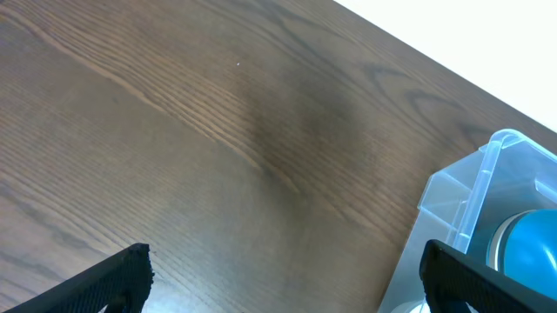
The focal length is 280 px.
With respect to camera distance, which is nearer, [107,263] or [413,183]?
[107,263]

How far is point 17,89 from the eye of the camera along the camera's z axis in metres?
0.373

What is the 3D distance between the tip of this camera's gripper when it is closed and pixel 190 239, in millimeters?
295

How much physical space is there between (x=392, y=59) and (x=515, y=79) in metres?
0.210

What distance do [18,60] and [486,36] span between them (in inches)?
27.34

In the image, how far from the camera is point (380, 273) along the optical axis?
0.389 meters

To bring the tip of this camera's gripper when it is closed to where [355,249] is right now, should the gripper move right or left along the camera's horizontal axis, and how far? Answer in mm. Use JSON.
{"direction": "right", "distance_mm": 106}

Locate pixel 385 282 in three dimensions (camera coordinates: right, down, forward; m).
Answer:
(0.144, 0.173, 0.387)

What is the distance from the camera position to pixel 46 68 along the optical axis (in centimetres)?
38.8

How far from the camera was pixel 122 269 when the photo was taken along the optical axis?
0.078m

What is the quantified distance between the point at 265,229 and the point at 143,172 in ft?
0.587

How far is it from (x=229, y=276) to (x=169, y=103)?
0.825 ft

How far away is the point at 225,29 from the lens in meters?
0.458

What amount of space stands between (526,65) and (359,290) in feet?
1.468

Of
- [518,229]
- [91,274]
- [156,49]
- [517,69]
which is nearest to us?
[91,274]

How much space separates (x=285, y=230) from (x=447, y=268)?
12.32 inches

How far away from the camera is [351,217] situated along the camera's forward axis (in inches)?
15.93

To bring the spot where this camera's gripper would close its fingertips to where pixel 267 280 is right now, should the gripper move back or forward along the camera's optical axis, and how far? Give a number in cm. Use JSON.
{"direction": "forward", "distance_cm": 26.6}

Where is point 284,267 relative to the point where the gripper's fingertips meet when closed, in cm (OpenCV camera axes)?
(0.6, 11.1, 27.4)

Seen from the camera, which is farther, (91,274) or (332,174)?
(332,174)

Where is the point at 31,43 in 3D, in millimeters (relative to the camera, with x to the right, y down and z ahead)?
(-351, -160, 395)

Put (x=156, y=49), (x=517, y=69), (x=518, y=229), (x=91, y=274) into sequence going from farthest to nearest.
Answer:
(x=517, y=69) > (x=156, y=49) > (x=518, y=229) > (x=91, y=274)

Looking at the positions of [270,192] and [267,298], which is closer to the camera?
[267,298]

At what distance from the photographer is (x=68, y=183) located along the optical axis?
0.351 meters

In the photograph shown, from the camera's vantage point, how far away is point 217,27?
0.457 metres

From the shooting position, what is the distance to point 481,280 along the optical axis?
6.7 centimetres

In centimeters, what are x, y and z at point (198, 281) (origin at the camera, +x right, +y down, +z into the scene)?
(-10.0, 15.3, 34.6)
